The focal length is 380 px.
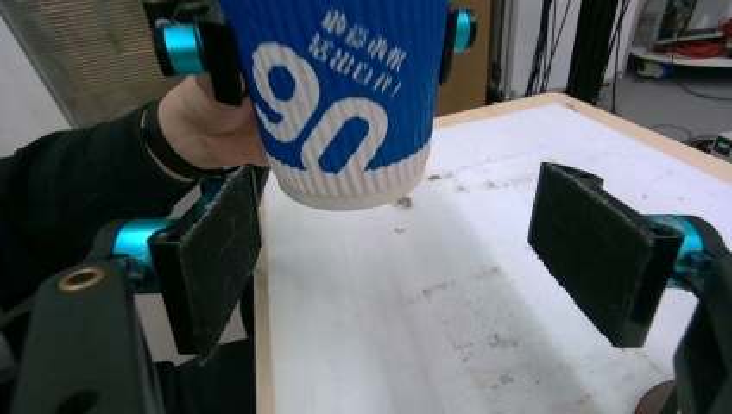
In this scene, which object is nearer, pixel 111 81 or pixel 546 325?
pixel 546 325

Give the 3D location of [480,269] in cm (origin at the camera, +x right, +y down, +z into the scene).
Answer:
(10.8, 6.0, 35.1)

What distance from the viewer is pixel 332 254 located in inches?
15.61

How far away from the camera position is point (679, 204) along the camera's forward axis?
0.394m

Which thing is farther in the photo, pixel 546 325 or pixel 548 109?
pixel 548 109

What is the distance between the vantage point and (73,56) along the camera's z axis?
2047 millimetres

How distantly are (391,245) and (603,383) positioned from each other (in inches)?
8.36

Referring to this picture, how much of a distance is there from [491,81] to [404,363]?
2140mm

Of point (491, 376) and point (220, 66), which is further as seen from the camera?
point (491, 376)

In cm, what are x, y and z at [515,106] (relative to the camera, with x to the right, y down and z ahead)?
(26.5, -17.8, 66.2)

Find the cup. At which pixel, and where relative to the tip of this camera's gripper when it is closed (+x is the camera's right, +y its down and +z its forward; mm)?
(346, 95), offset (-14, -36, -14)

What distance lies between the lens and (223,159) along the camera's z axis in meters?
0.256

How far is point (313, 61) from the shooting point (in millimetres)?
93

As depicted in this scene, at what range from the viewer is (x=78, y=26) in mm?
1993

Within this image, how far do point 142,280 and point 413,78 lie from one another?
80mm

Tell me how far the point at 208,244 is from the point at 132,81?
2630mm

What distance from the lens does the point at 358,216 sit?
44.6 cm

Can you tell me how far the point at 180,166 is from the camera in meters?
0.268
